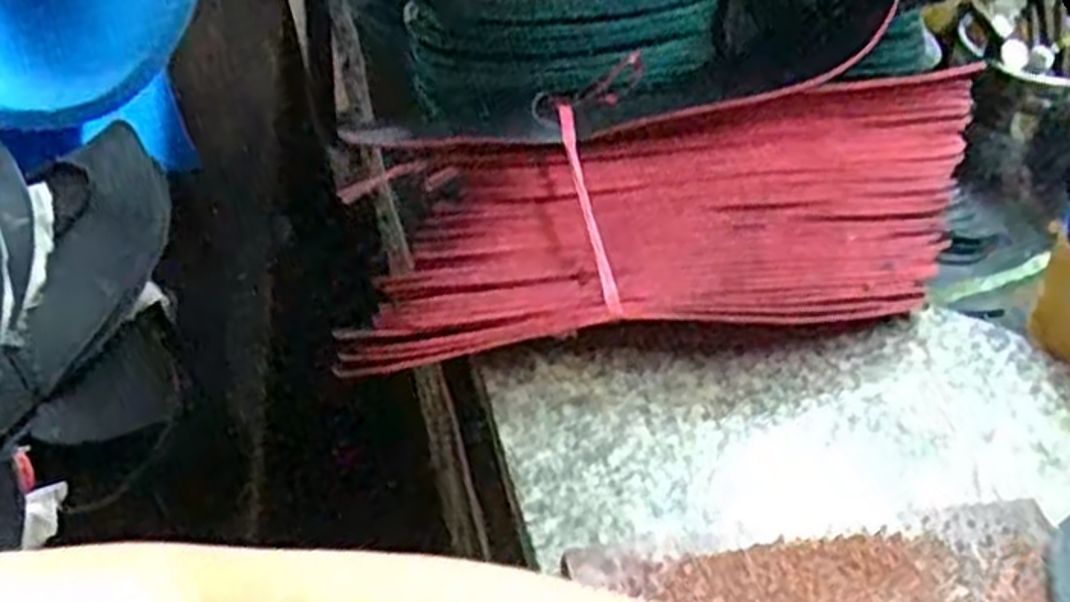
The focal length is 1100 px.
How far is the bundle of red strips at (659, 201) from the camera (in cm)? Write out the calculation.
Endpoints: (332, 335), (942, 245)
True size ≈ 26.9 cm
Size in the image = √((942 - 332)² + (335 - 245)²) = 617 px
Depth = focal length × true size / size in the image = 1100 × 26.9 / 617 = 48.0 cm
